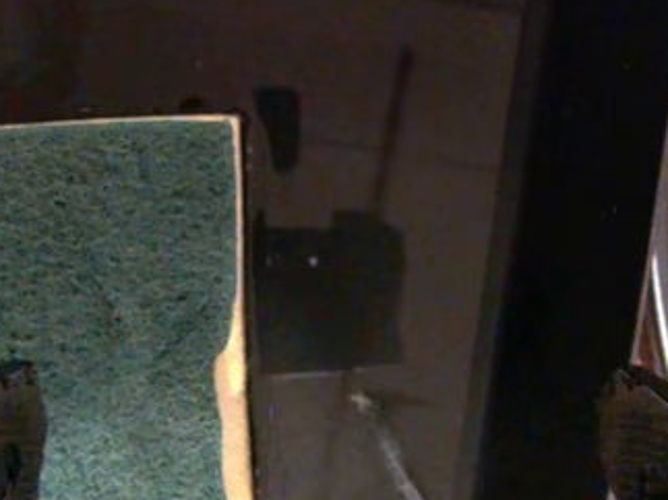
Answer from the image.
Aligning the fingers with the dark green sponge at 77,211, as seen in the wrist camera, takes a vertical move of 1.5 centimetres up.
The lateral shift required before the jaws line up with the dark green sponge at 77,211 is 4.1 centimetres left.
In camera coordinates, the dark green sponge at 77,211 has a depth of 11.3 centimetres.
